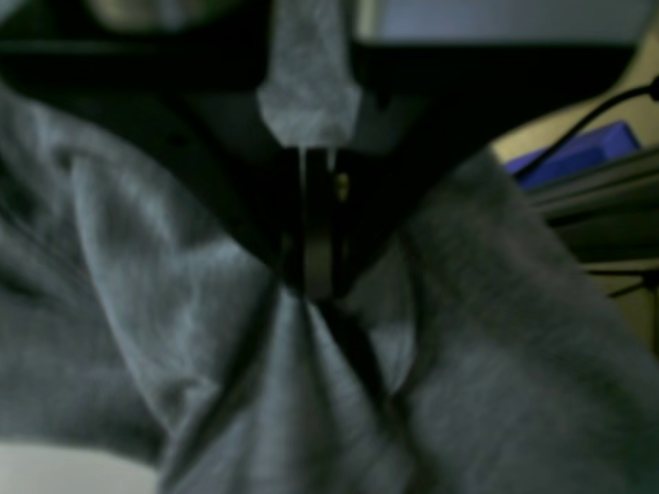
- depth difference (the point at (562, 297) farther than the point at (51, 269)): 6.8 cm
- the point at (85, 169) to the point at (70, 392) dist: 7.9 cm
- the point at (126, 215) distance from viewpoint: 13.2 cm
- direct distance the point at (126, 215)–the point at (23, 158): 4.1 cm
